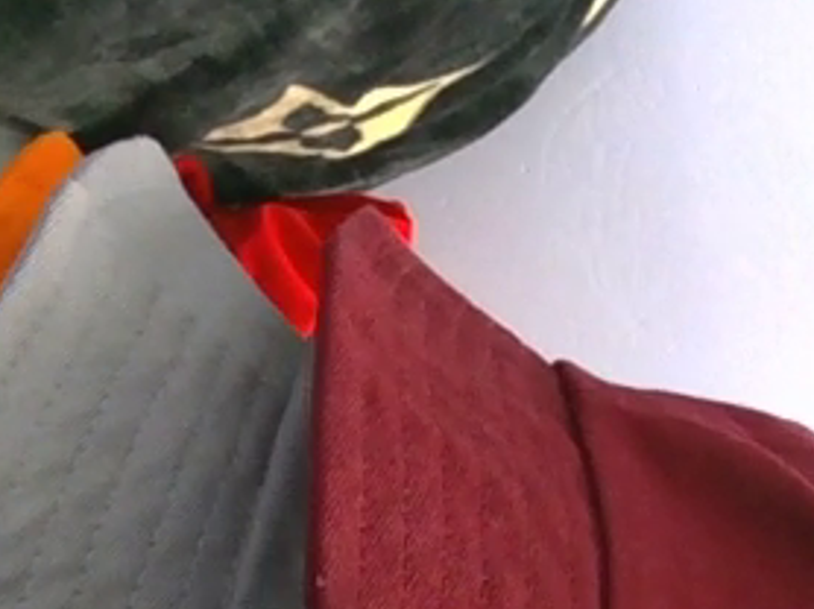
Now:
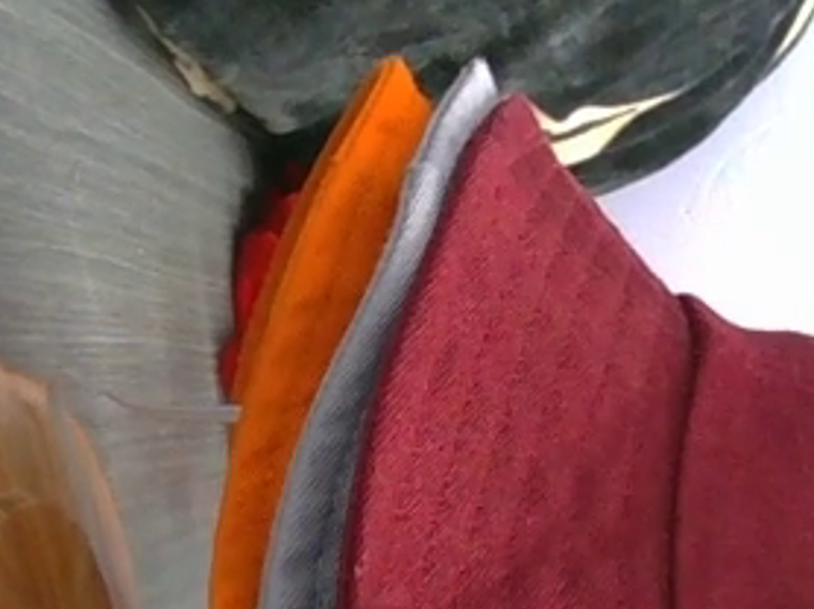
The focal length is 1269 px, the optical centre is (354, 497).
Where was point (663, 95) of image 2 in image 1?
[461, 69]
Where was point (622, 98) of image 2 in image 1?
[415, 76]
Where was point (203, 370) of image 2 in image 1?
out of view
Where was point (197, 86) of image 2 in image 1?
out of view
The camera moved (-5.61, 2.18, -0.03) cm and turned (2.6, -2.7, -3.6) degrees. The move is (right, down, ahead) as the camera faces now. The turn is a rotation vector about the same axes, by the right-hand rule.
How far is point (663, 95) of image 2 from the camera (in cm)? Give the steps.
Match in image 1: (461, 69)
Lens distortion: small
With the camera's turn undone = (461, 69) rotated by (-2.6, 2.7, 3.6) degrees = (544, 139)
Parallax in x = 544 - 663 = -119 px
Pixels from centre = 544 - 354 = 190 px
Depth = (focal length * move right - pixels from centre * move ahead) / parallax = (1269 * (-5.61) - 190 * (-0.03)) / (-119) = (-7119.09 - (-5.7)) / (-119) = -7113.39 / (-119) = 59.8 cm
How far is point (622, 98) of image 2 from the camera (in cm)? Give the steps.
Match in image 1: (415, 76)
Lens distortion: small
With the camera's turn undone = (415, 76) rotated by (-2.6, 2.7, 3.6) degrees = (498, 144)
Parallax in x = 498 - 622 = -124 px
Pixels from centre = 498 - 354 = 144 px
Depth = (focal length * move right - pixels from centre * move ahead) / parallax = (1269 * (-5.61) - 144 * (-0.03)) / (-124) = (-7119.09 - (-4.32)) / (-124) = -7114.77 / (-124) = 57.4 cm
